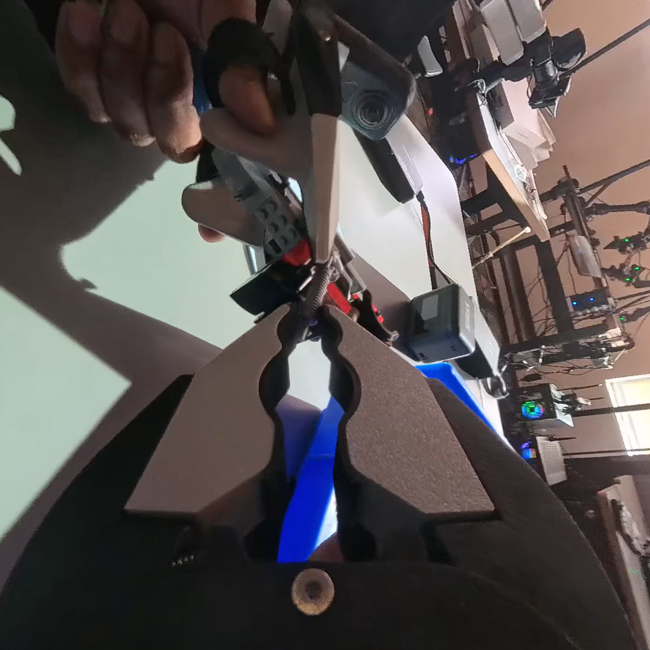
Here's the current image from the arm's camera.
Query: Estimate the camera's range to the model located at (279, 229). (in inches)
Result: 6.6 in
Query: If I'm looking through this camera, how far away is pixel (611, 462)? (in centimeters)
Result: 275.9 cm
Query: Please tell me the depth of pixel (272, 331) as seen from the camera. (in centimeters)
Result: 11.5 cm
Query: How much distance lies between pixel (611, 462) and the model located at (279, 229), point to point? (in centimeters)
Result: 355.0 cm
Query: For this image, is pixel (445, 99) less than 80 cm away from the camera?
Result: no
